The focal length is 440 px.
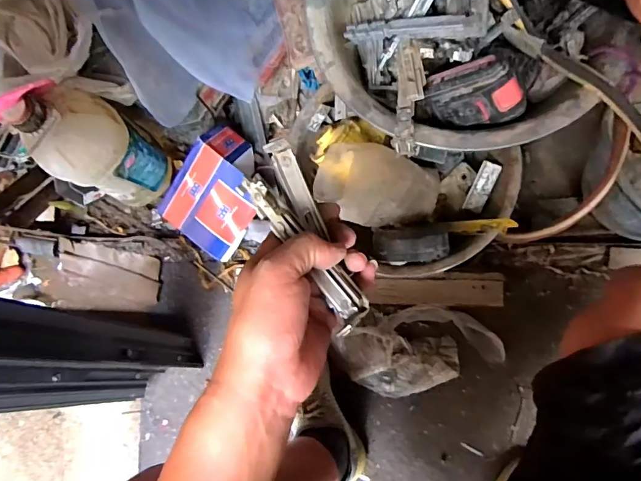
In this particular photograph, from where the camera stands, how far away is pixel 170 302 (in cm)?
90.6

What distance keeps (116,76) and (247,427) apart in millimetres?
704

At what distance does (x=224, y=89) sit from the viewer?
0.748 metres

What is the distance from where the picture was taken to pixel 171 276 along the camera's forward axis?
897mm

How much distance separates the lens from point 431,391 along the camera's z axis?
0.809 m

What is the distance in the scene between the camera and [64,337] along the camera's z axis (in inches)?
22.85

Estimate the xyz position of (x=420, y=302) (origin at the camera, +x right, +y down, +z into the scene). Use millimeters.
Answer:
(184, 112, 804)

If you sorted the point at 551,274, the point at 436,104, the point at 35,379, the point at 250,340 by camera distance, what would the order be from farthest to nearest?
the point at 551,274 → the point at 35,379 → the point at 436,104 → the point at 250,340

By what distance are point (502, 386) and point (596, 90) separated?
52.2 centimetres

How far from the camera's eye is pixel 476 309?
0.789m

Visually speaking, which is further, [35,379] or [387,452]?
[387,452]

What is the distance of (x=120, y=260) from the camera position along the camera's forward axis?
3.006 ft

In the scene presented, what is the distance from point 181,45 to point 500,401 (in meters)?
0.799

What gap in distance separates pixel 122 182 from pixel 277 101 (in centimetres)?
32.1

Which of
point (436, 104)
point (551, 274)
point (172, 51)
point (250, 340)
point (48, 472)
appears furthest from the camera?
point (48, 472)

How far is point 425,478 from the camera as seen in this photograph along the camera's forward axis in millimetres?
795

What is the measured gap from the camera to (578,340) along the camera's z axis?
21.10 inches

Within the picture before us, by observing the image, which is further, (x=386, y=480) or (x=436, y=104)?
(x=386, y=480)

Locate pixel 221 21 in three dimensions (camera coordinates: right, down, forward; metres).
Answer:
(-0.162, -0.361, 0.714)

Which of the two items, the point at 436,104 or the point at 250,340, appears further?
the point at 436,104

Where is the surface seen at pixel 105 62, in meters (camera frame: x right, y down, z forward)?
(-0.371, -0.308, 0.754)

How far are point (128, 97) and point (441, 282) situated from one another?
64.2cm

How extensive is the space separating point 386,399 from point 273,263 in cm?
63.2
